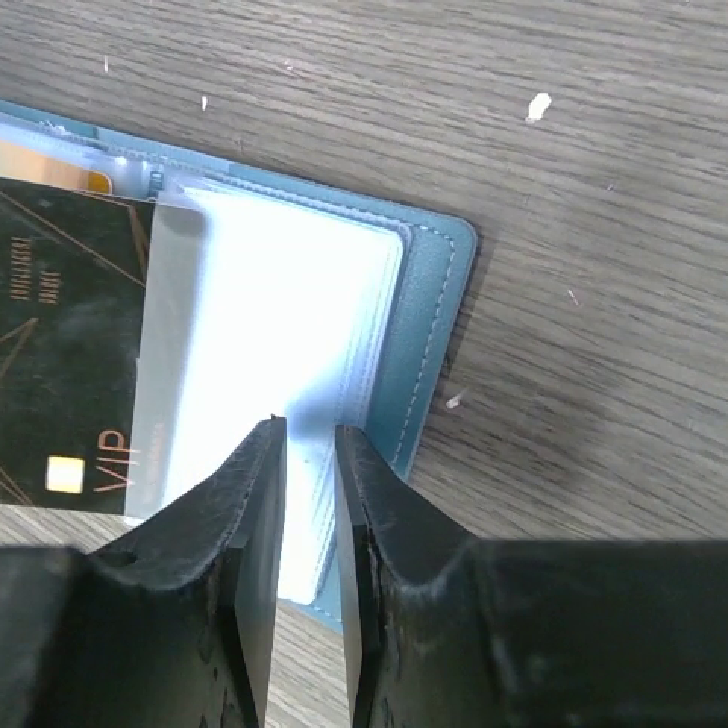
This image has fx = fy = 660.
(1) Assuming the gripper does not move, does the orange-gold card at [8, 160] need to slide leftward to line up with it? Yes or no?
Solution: No.
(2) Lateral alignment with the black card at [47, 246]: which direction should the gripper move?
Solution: left
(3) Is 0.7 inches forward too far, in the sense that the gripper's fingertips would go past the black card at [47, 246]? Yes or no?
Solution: No.
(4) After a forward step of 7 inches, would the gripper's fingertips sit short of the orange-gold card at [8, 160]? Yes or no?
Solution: No.
